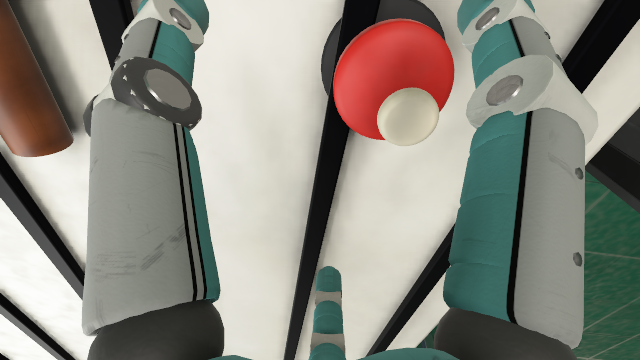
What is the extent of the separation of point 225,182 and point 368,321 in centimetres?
37.9

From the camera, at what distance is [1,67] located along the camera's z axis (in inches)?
7.75

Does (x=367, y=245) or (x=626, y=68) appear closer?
(x=626, y=68)

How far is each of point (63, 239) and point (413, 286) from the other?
509mm

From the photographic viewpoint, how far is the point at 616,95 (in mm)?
230

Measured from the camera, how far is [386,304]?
46.0 centimetres

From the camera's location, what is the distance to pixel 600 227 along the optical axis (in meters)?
1.540

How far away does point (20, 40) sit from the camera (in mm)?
203

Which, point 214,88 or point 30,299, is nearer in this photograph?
point 214,88

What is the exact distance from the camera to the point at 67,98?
0.248m

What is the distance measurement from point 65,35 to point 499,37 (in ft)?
0.980

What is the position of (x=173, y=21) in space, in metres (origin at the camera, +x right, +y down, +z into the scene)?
(-0.041, -0.044, 0.076)

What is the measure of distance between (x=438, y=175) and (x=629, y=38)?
0.558 ft

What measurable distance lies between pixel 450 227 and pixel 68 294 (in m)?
0.635

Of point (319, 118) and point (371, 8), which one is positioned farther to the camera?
point (319, 118)

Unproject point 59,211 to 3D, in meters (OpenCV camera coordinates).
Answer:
(-0.330, 0.040, 0.343)

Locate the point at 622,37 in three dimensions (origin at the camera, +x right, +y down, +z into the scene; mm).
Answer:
(214, -101, 191)

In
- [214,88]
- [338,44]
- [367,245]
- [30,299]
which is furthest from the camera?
[30,299]

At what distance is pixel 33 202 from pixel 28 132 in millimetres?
160

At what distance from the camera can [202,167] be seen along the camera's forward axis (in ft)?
0.958

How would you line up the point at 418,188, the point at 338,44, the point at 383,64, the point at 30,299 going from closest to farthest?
the point at 383,64
the point at 338,44
the point at 418,188
the point at 30,299

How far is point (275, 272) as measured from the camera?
41.1cm

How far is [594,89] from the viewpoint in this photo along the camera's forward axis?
8.96 inches
